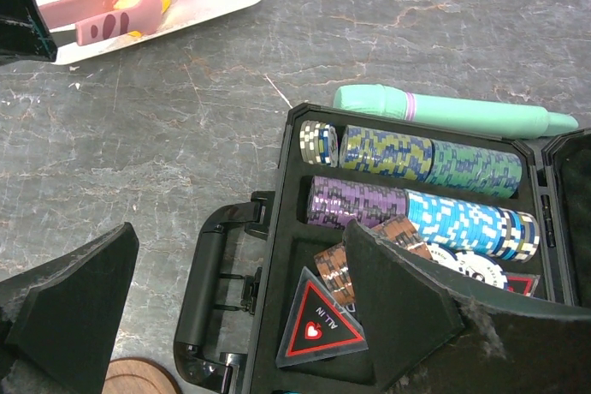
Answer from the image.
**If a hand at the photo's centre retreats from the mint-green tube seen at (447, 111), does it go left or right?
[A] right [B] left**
[B]

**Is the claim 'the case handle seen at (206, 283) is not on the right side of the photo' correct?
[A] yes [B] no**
[A]

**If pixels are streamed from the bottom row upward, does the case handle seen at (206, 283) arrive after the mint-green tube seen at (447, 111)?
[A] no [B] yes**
[A]

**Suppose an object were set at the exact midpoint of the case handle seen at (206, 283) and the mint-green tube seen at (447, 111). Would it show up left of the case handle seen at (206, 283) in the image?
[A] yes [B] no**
[B]

